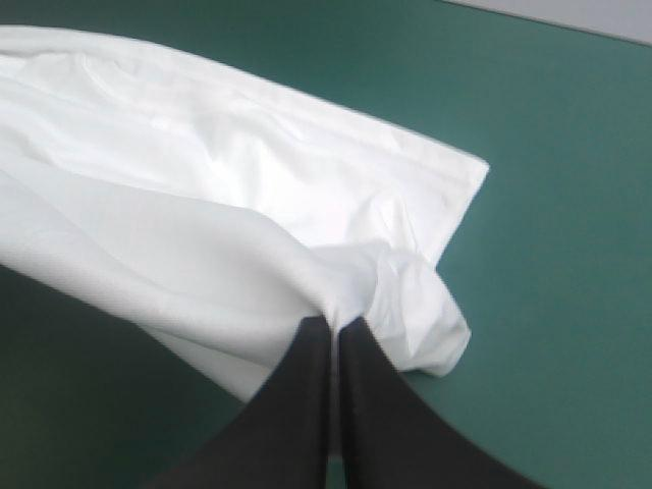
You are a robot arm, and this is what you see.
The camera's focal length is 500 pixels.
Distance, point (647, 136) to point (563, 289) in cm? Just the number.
13.7

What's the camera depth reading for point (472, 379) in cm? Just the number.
30.4

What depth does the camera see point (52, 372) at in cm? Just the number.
32.7

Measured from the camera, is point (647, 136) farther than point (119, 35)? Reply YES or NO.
NO

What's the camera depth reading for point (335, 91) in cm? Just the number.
40.3

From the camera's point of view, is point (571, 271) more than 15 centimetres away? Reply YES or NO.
YES

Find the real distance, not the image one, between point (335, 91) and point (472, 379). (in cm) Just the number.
23.6

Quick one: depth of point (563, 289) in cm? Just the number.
32.1

